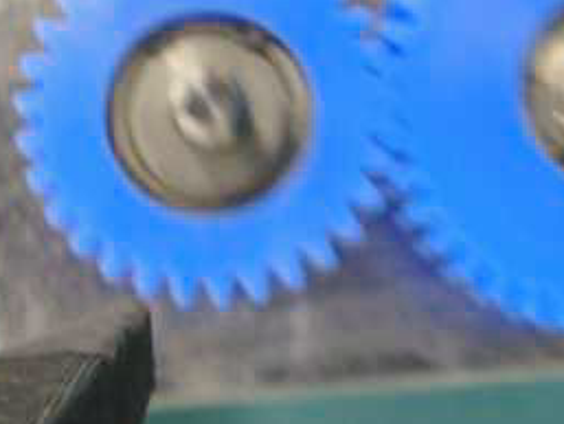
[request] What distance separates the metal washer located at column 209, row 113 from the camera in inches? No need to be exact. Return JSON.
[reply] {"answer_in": 9}
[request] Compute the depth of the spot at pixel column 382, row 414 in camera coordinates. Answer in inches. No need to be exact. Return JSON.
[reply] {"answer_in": 12}
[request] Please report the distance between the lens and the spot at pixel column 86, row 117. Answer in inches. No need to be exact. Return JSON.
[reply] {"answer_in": 9}
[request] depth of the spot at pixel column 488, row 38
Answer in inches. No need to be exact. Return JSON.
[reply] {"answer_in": 9}
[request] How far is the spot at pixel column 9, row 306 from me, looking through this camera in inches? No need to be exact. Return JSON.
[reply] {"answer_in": 11}
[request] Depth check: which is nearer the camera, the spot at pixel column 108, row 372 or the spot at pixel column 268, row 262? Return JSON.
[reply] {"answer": "spot at pixel column 108, row 372"}
